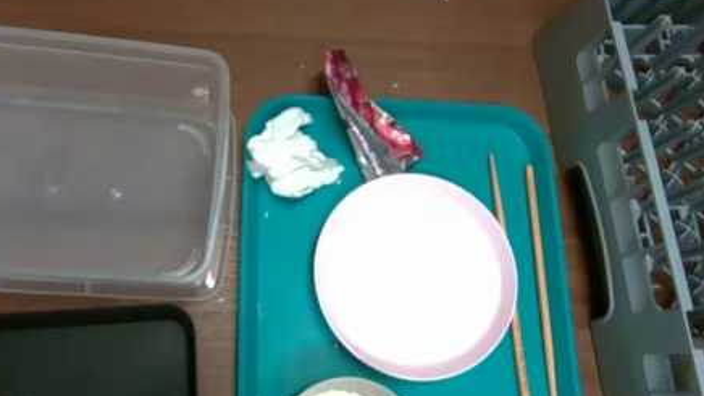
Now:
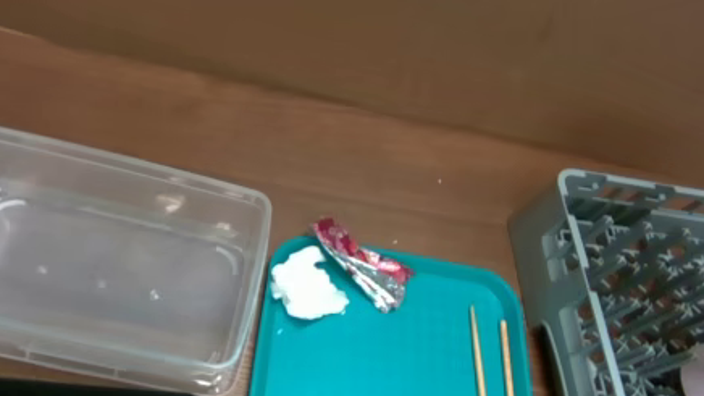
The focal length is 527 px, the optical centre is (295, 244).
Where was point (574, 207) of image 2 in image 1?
[619, 9]
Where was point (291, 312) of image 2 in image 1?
[276, 191]
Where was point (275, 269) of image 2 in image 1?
[251, 142]
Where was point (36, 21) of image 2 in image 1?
out of view
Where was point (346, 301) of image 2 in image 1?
[340, 168]
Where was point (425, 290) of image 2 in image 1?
[436, 141]
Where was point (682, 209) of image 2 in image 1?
out of view
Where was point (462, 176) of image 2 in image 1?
out of view
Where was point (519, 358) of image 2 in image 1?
[548, 207]
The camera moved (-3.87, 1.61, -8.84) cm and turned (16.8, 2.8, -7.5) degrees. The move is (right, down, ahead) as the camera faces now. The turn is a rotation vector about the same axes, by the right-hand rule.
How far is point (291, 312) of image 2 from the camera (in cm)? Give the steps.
In image 1: (276, 191)
Lens distortion: small
With the camera's turn undone = (276, 191) rotated by (-16.8, -2.8, 7.5) degrees = (247, 343)
Parallax in x = 247 - 291 = -44 px
Pixels from centre = 247 - 295 = -48 px
Depth = (focal length × move right - pixels from centre × move ahead) / parallax = (527 × (-3.87) - (-48) × (-8.84)) / (-44) = (-2039.49 - 424.32) / (-44) = -2463.81 / (-44) = 56.0 cm
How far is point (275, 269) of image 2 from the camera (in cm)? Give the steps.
In image 1: (251, 142)
Lens distortion: small
With the camera's turn undone = (251, 142) rotated by (-16.8, -2.8, 7.5) degrees = (229, 291)
Parallax in x = 229 - 275 = -46 px
Pixels from centre = 229 - 295 = -66 px
Depth = (focal length × move right - pixels from centre × move ahead) / parallax = (527 × (-3.87) - (-66) × (-8.84)) / (-46) = (-2039.49 - 583.44) / (-46) = -2622.93 / (-46) = 57.0 cm
